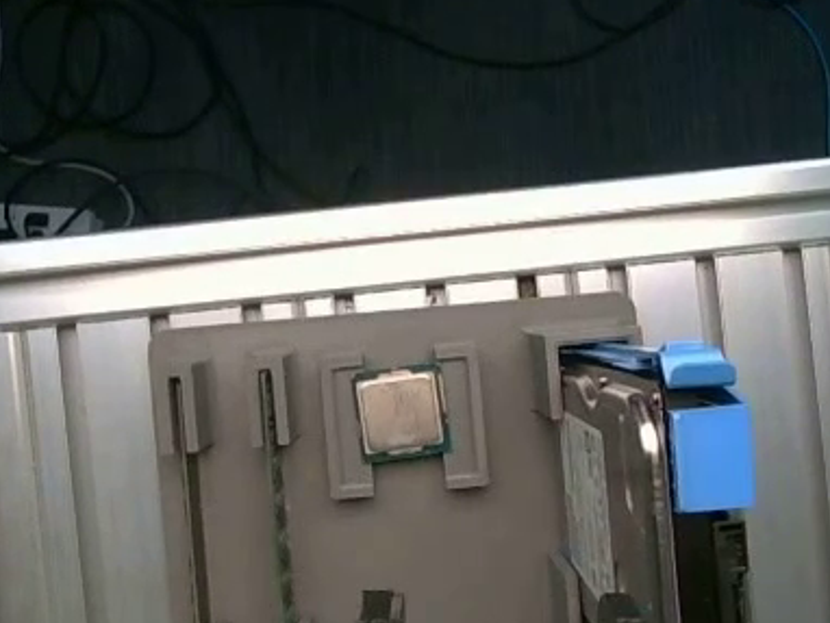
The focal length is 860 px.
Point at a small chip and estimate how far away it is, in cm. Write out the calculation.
Location: (403, 413)
Edge pixels: (396, 371), (407, 457)
Apparent size = sqrt((407 - 396)^2 + (457 - 371)^2) = 87 px
True size: about 3.6 cm
Depth = focal length * true size / apparent size = 860 * 3.6 / 87 = 35.6 cm
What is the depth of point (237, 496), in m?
0.359
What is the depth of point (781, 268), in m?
0.379
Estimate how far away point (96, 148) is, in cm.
117.8
